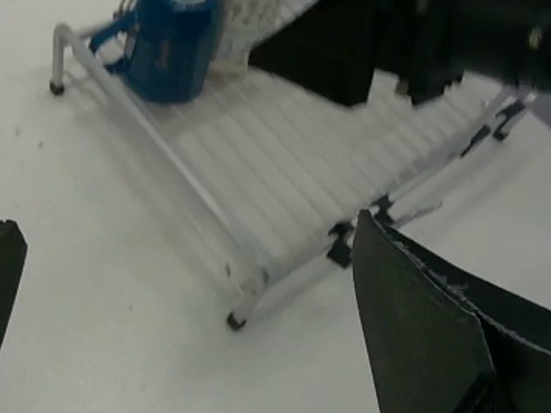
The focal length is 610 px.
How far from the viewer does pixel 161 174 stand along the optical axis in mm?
572

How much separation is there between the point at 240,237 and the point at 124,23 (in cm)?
21.0

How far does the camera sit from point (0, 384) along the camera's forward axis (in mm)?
435

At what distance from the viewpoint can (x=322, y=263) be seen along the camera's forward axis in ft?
1.884

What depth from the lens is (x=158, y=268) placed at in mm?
522

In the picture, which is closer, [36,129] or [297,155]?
[36,129]

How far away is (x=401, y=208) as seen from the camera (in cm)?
63.8

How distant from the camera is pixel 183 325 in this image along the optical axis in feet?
1.649

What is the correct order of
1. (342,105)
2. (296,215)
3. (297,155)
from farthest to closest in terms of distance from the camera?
(297,155) > (296,215) > (342,105)

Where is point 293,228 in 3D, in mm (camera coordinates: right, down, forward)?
(16, 20, 583)

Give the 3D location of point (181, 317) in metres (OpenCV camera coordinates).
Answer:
(-0.079, 0.092, 0.505)

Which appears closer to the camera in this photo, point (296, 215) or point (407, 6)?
point (407, 6)

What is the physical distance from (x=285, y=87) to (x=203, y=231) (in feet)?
0.706

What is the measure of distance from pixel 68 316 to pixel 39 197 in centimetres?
11.5

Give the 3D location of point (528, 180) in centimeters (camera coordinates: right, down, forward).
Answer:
(28.5, -3.1, 71.5)

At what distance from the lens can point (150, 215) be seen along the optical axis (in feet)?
1.789

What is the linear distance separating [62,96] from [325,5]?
1.214ft

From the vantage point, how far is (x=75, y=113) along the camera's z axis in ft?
1.897

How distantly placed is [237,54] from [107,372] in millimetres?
314

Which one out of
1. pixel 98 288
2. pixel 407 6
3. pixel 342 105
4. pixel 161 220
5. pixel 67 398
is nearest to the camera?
pixel 407 6

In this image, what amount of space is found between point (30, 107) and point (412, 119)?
1.384 feet

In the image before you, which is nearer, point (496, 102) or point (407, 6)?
point (407, 6)

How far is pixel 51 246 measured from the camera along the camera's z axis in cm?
50.2
